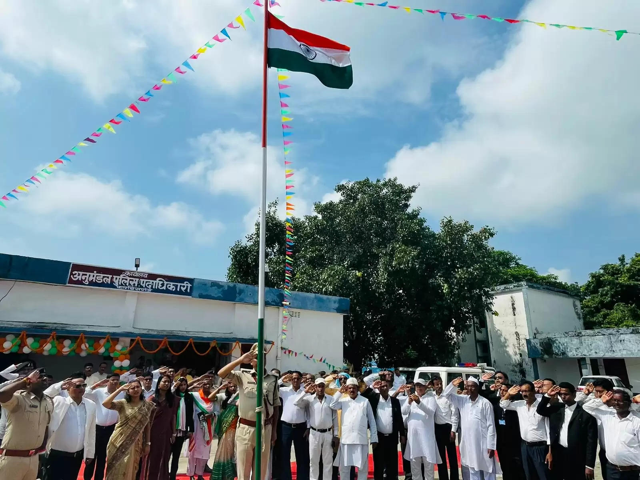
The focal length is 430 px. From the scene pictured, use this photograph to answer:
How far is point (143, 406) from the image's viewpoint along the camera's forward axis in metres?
5.39

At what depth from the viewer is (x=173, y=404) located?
6082 mm

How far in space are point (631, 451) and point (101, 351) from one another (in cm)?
1130

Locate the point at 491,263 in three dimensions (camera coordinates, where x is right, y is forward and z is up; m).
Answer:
(7.36, 18.27, -0.99)

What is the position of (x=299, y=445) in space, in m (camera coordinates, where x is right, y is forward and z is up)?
(-0.32, 6.76, -3.26)

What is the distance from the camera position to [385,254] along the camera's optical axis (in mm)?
17141

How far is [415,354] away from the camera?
18.4 meters

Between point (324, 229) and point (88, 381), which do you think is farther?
point (324, 229)

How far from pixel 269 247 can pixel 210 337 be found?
880cm

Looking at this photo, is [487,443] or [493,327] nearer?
[487,443]

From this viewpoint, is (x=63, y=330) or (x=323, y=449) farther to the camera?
(x=63, y=330)

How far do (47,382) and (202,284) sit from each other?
7.83 meters

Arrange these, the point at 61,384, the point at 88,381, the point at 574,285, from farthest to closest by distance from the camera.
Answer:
the point at 574,285 → the point at 88,381 → the point at 61,384

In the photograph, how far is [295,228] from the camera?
20469 mm

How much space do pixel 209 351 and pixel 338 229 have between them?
7.90 m

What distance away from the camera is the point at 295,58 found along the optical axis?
5215 millimetres

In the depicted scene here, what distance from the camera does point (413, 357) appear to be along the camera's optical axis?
1852cm

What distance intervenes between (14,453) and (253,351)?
2622 millimetres

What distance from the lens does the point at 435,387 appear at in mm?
7363

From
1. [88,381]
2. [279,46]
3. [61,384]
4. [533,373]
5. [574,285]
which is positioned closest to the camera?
[279,46]

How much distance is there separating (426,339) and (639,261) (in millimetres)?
15019

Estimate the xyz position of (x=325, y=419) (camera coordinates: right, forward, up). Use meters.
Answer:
(0.08, 6.64, -2.79)

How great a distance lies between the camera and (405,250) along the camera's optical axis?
1644cm
